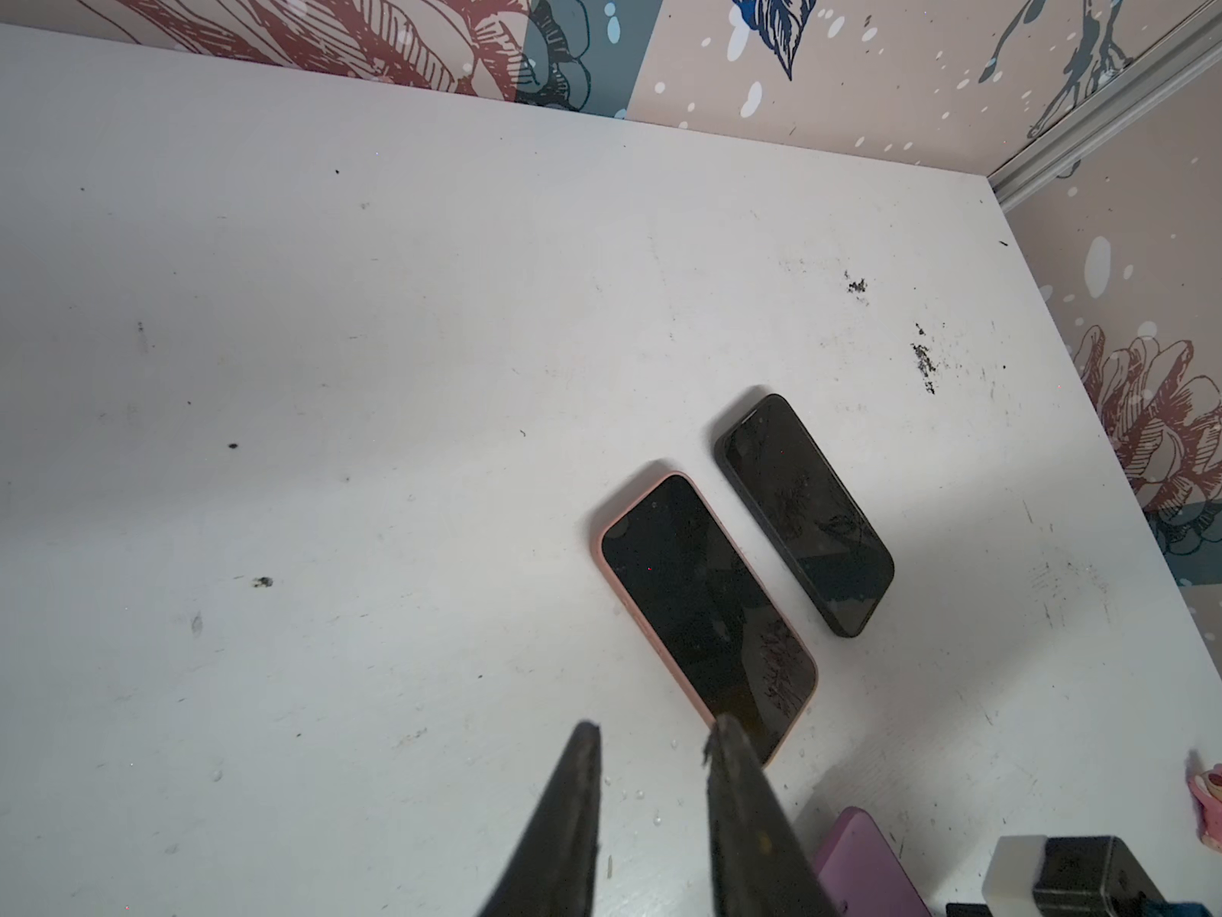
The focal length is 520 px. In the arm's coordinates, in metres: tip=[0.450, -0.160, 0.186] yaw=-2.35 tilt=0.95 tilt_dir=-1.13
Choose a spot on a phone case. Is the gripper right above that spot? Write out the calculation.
Phone case: pixel (604, 565)
Where the gripper would land: (486, 708)
Offset right in the picture ≈ 0.051 m
Offset up in the picture ≈ 0.063 m
Picture right, in the arm's axes = (cos(yaw), sin(yaw)) = (cos(-2.35), sin(-2.35)) = (-0.703, -0.711)
Picture up, in the arm's axes = (-sin(yaw), cos(yaw)) = (0.711, -0.703)
Move = offset right * picture right + offset up * picture up = 0.051 * (-0.703, -0.711) + 0.063 * (0.711, -0.703) = (0.009, -0.081) m
New position = tip + move = (0.450, -0.160) + (0.009, -0.081) = (0.459, -0.241) m
Length of the move = sqrt(0.009^2 + (-0.081)^2) = 0.081 m
Lined up (within 0.02 m)? 0.081 >= 0.02, so no
